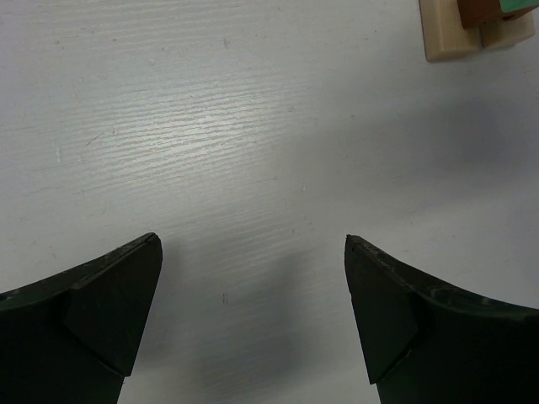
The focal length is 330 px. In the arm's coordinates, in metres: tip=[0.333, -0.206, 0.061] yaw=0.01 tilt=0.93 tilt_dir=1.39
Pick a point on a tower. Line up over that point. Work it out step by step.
Tower: at (459, 34)
Where the gripper would land: (234, 234)
Gap right in the picture: about 0.143 m
Gap up in the picture: about 0.130 m
Picture right, in the arm's axes = (cos(yaw), sin(yaw)) = (cos(0.01), sin(0.01)) = (1.000, 0.010)
Picture up, in the arm's axes = (-sin(yaw), cos(yaw)) = (-0.010, 1.000)
Move = gap right * picture right + gap up * picture up = 0.143 * (1.000, 0.010) + 0.130 * (-0.010, 1.000) = (0.142, 0.131) m
Target = tip + move = (0.333, -0.206) + (0.142, 0.131) = (0.475, -0.075) m
Distance to move = sqrt(0.142^2 + 0.131^2) = 0.193 m
Already lined up (within 0.02 m)? 0.193 >= 0.02, so no
